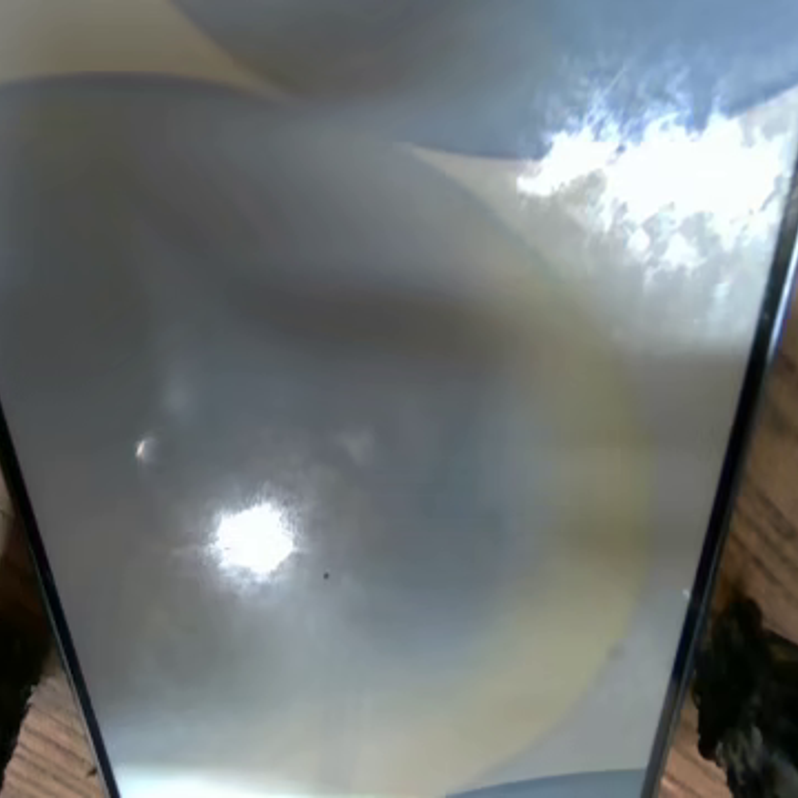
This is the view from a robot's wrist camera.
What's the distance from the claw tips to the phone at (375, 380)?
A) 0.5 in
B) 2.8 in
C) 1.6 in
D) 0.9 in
C
